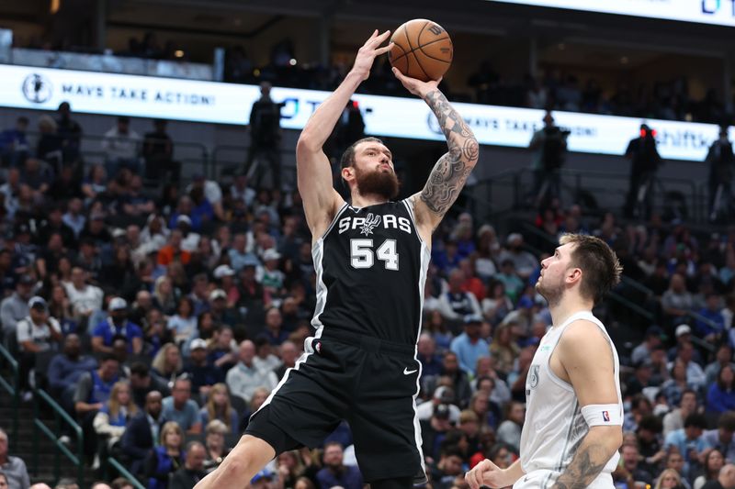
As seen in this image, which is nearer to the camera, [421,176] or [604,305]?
[604,305]

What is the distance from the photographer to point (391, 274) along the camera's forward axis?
6.49 meters

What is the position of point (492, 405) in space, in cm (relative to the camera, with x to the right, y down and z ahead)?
(154, 198, 1499)

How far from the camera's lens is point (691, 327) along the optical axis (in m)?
20.9

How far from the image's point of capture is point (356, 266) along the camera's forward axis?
650 cm

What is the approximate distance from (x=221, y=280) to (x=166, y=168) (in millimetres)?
5408

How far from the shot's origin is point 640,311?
21.4 m

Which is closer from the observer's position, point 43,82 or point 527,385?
point 527,385

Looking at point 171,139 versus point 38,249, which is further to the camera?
point 171,139

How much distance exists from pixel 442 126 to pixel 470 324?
10013mm

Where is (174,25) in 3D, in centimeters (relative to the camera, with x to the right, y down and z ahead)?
(-497, -564, 3141)

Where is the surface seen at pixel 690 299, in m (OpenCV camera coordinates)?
(5.72, 0.98, 21.66)

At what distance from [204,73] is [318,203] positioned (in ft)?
62.7

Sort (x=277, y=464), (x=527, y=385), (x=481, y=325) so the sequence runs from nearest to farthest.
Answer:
(x=527, y=385)
(x=277, y=464)
(x=481, y=325)

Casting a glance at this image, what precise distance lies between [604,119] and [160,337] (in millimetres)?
15628

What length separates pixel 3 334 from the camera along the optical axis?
50.9 ft

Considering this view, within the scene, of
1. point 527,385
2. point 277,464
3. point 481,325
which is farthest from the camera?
point 481,325

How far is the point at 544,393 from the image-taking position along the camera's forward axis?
5438 millimetres

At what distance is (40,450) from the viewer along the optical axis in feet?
46.4

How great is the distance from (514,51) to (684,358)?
1407cm

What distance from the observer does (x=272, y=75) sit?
2541 centimetres

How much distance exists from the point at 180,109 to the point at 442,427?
12.4 m

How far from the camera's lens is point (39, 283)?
1616 cm
